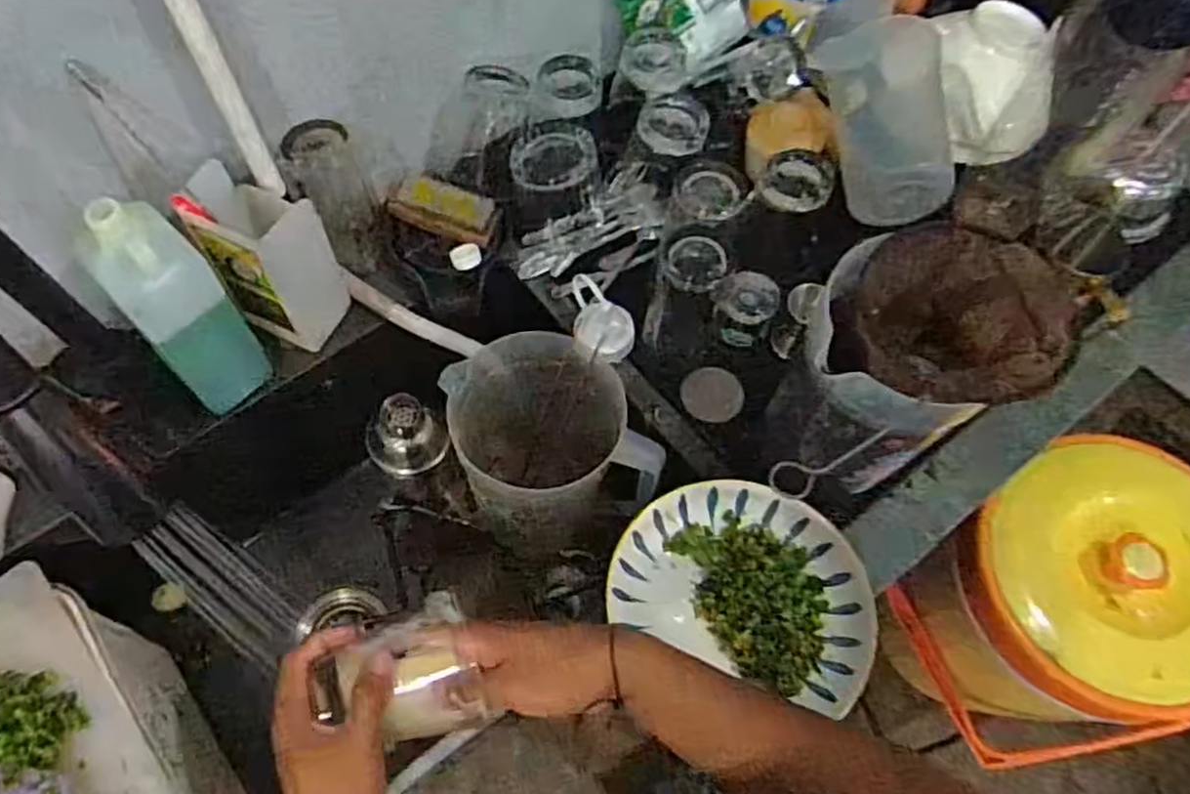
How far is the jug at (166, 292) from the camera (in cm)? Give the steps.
Opposite edges: (93, 199), (252, 394)
Physical size ≈ 21.0 cm
Size in the image = sqrt((252 - 93)^2 + (394 - 199)^2) = 252 px
Focal length ≈ 770 px
Depth = focal length * physical size / size in the image = 770 * 21.0 / 252 = 64.2 cm
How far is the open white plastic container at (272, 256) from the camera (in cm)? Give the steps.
Opposite edges: (206, 160), (331, 334)
Physical size ≈ 19.2 cm
Size in the image = sqrt((331 - 206)^2 + (334 - 160)^2) = 214 px
Depth = focal length * physical size / size in the image = 770 * 19.2 / 214 = 69.1 cm
